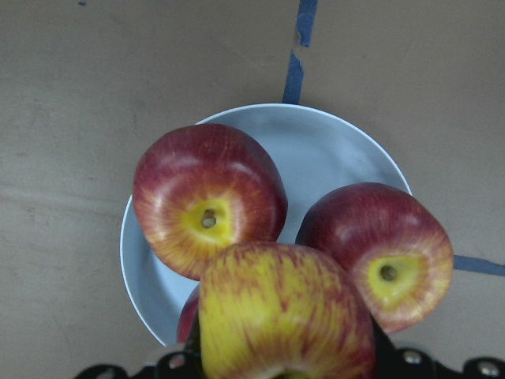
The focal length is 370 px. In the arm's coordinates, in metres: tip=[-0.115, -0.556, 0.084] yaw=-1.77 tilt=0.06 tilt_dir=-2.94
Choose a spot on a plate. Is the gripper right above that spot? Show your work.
Plate: at (321, 154)
Going straight down, the gripper lands at: (268, 254)
Error right in the picture ≈ 0.034 m
Error up in the picture ≈ 0.066 m
Picture right, in the arm's axes = (cos(yaw), sin(yaw)) = (cos(-1.77), sin(-1.77)) = (-0.198, -0.980)
Picture up, in the arm's axes = (-sin(yaw), cos(yaw)) = (0.980, -0.198)
Move = error right * picture right + error up * picture up = 0.034 * (-0.198, -0.980) + 0.066 * (0.980, -0.198) = (0.058, -0.046) m
Goal = tip + move = (-0.115, -0.556) + (0.058, -0.046) = (-0.057, -0.602) m
Length of the move = sqrt(0.058^2 + (-0.046)^2) = 0.074 m
Lined up (within 0.02 m)? 0.074 >= 0.02, so no
